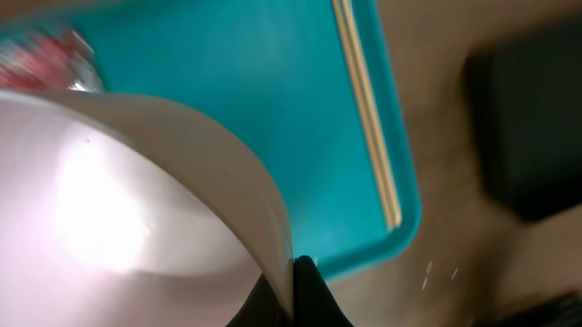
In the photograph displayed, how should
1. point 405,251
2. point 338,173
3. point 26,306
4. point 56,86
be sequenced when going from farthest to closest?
point 405,251 > point 338,173 > point 56,86 > point 26,306

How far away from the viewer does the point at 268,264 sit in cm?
6.9

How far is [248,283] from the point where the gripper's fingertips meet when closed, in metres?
0.048

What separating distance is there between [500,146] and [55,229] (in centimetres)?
33.4

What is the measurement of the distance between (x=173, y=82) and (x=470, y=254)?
1.214 ft

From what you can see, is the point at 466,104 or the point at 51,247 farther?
the point at 466,104

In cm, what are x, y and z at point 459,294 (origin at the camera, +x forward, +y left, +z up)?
(35.7, -20.5, -15.9)

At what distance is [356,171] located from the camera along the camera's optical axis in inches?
11.60

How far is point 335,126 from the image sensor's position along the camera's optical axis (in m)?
0.281

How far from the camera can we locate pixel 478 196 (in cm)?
32.7

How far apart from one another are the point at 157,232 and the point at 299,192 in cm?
16.4

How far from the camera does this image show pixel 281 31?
0.254 m

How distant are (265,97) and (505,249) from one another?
1.093 feet

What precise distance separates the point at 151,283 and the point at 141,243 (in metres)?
0.020

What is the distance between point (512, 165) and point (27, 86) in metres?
0.419

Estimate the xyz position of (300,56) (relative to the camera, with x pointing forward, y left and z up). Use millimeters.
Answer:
(261, -8, 95)

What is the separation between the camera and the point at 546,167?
32.7cm

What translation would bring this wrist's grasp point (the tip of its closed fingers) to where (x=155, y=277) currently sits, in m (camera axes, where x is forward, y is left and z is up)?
(0.047, 0.065, -0.021)

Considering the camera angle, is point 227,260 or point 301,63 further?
point 301,63

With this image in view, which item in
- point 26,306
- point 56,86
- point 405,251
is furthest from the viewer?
point 405,251

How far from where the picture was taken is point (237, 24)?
247 mm

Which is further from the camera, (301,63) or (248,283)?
(301,63)

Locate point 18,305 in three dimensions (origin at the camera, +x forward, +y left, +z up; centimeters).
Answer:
(11.3, 10.5, -5.4)

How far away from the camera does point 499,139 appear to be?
270 millimetres

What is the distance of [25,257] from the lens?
0.383 ft

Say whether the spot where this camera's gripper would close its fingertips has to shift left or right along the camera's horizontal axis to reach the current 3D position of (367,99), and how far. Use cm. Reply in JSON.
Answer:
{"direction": "right", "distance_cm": 7.2}

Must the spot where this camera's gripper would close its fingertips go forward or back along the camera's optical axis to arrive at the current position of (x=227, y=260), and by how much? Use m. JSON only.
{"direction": "forward", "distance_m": 0.045}
